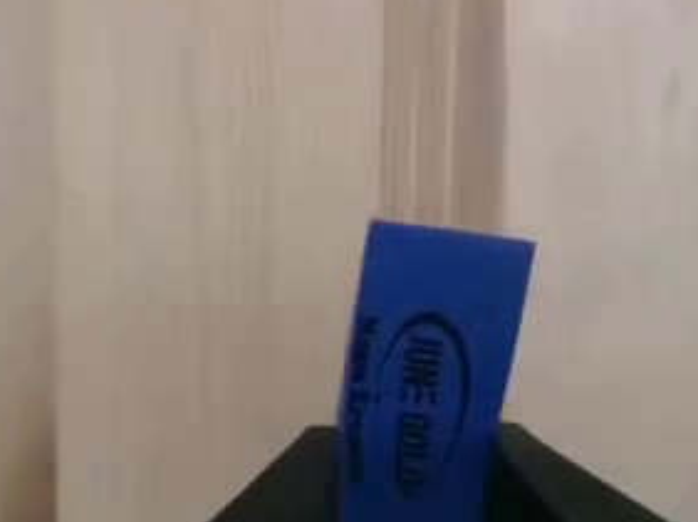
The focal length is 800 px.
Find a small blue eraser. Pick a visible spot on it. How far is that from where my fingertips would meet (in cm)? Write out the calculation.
Where the fingertips would meet: at (405, 454), depth ≈ 10.9 cm
Small blue eraser: at (441, 288), depth ≈ 9.8 cm
Ahead = object depth - fingertip depth = 9.8 - 10.9 = -1.1 cm
Right of the fingertips ≈ 0.3 cm
Down from the fingertips ≈ -2.2 cm
Distance = sqrt(ahead^2 + right^2 + down^2) = sqrt((-1.1)^2 + 0.3^2 + (-2.2)^2) = 2.5 cm
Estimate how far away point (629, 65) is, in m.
0.15
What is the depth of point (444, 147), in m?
0.16
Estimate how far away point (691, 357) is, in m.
0.15
